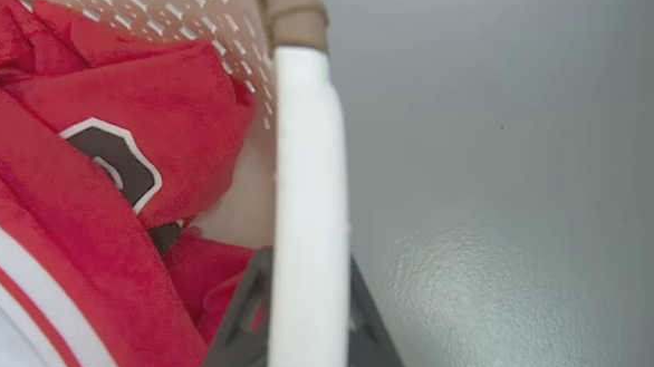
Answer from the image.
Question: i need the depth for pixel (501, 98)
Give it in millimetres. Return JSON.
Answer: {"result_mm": 232}

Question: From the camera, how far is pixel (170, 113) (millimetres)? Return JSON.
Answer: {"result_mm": 177}

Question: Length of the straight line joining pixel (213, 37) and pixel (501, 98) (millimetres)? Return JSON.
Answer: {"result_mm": 122}

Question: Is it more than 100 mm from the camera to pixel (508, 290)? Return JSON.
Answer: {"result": true}

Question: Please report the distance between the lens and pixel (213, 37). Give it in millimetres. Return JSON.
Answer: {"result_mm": 172}

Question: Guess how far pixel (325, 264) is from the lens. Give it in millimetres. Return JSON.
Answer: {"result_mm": 70}

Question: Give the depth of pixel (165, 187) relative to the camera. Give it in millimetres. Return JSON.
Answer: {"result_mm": 183}

